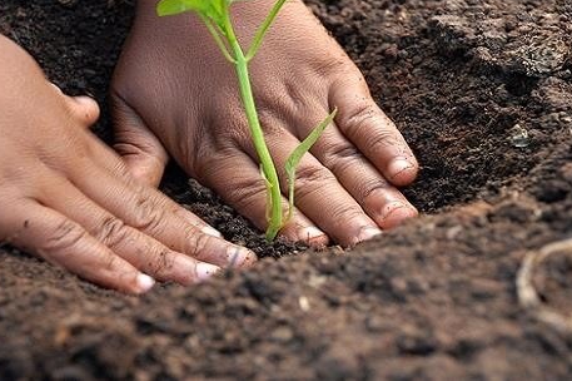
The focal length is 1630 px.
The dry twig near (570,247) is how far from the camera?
From where the picture was taken, the dry twig near (570,247) is about 49.5 cm away.
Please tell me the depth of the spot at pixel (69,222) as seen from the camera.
The z-distance from the camera to the spot at pixel (69,222) is 57.3 cm.
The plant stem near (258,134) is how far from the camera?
The estimated depth of the plant stem near (258,134) from the camera is 56.9 cm.
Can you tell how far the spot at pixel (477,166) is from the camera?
The spot at pixel (477,166) has a depth from the camera of 62.0 cm.
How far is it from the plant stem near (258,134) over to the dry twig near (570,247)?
The Euclidean distance from the plant stem near (258,134) to the dry twig near (570,247) measures 12.4 cm.
